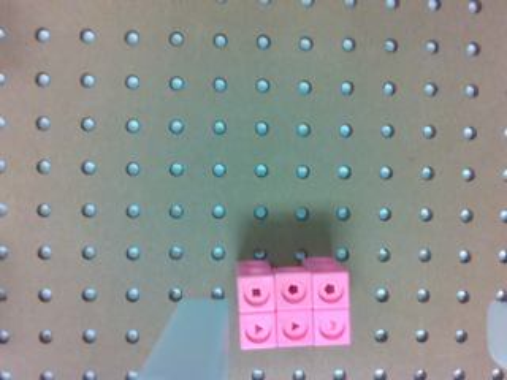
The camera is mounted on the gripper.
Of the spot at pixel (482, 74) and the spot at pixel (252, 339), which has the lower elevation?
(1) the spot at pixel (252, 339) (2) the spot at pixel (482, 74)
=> 2
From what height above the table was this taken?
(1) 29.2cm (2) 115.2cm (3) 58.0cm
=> 1
